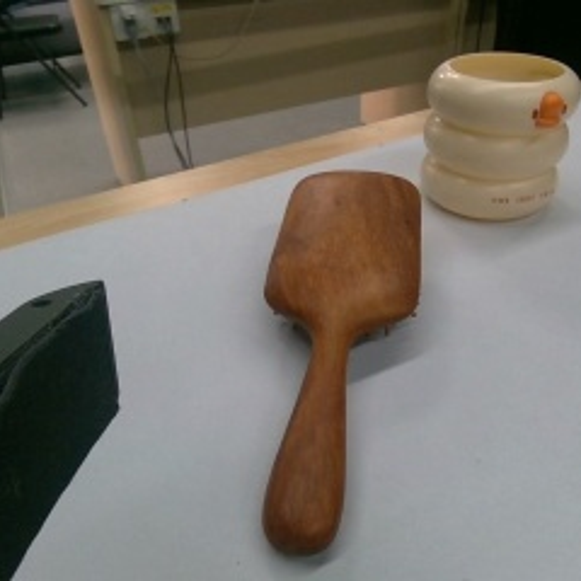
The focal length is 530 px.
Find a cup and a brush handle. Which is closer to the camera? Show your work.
Cup: at (504, 95), depth ~ 33.5 cm
Brush handle: at (308, 470), depth ~ 20.3 cm
Compare the depths: 20.3 < 33.5
Answer: brush handle
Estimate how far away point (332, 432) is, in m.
0.216
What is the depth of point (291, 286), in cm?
27.6
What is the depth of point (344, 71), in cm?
169.8
